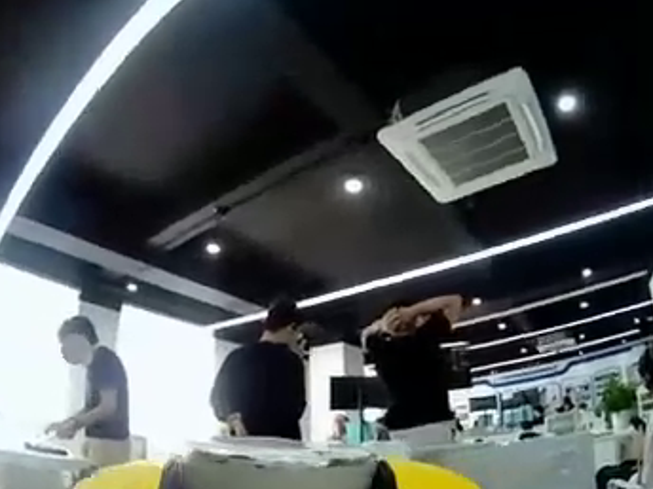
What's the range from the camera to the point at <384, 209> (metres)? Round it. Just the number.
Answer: 3.67
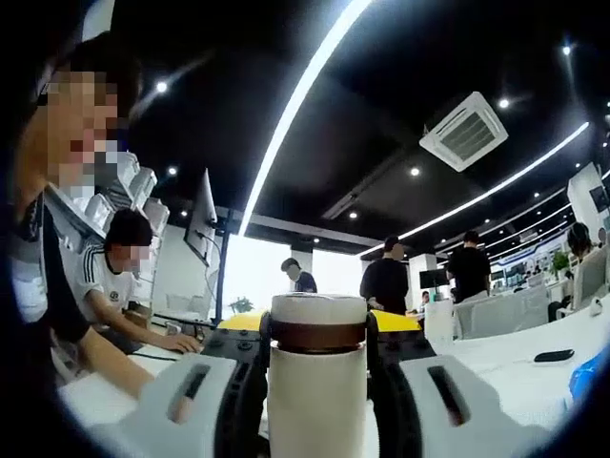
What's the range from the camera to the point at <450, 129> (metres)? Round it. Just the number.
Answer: 1.66
